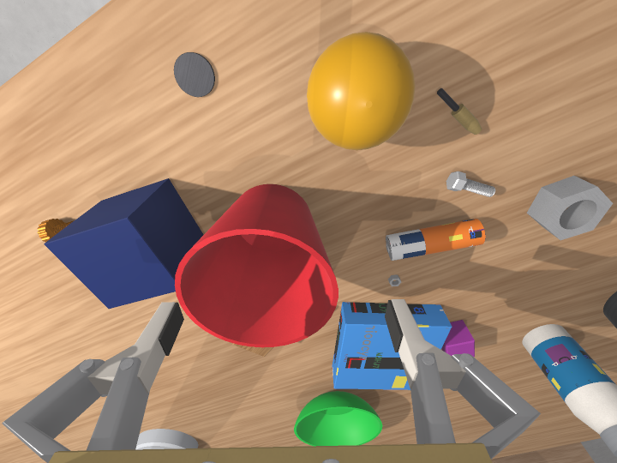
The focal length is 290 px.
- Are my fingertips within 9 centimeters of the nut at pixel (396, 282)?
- no
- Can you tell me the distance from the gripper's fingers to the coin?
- approximately 14.8 centimeters
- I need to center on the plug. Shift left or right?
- right
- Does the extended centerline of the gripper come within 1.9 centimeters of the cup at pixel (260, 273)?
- no
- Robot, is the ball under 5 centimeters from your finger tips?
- no
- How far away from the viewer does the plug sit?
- approximately 18.0 centimeters
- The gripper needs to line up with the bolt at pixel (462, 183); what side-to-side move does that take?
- 12.1 centimeters right
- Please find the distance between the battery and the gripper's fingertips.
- approximately 13.7 centimeters
